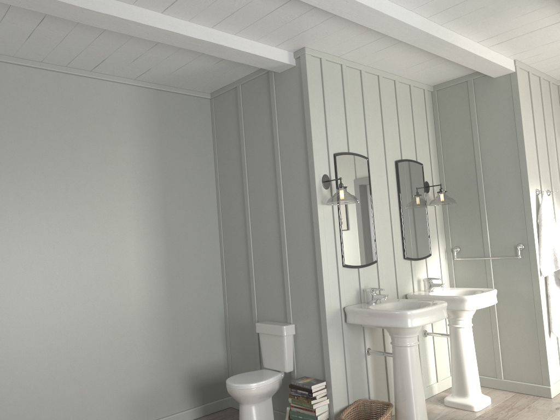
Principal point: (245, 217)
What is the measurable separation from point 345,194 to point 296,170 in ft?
1.43

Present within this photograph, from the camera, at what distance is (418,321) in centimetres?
312

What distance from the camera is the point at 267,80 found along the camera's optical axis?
12.5 ft

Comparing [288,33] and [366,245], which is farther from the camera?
[366,245]

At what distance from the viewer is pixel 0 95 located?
128 inches

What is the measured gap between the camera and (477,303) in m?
3.65

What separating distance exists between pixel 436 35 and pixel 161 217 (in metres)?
2.41

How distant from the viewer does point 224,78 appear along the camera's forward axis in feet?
13.1

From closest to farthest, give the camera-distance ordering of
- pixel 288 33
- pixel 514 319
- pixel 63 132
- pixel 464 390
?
pixel 288 33, pixel 63 132, pixel 464 390, pixel 514 319

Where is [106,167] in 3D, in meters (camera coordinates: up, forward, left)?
(0.38, 3.68, 1.06)

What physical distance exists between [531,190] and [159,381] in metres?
3.41

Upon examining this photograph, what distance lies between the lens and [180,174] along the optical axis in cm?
410

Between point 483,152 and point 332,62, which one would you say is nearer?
point 332,62

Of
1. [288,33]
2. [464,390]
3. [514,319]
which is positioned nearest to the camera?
[288,33]

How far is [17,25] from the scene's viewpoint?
2.87 metres

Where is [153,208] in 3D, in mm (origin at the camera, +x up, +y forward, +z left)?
(72, 3906, 745)

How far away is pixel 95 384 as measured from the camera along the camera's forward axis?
3472 mm

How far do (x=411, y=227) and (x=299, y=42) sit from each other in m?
1.83

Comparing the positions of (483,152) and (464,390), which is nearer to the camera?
(464,390)

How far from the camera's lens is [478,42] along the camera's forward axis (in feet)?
11.9

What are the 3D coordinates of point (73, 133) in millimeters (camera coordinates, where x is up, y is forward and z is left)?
(618, 3538, 1263)

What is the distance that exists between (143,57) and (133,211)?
1158mm

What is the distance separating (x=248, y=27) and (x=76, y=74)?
137 centimetres
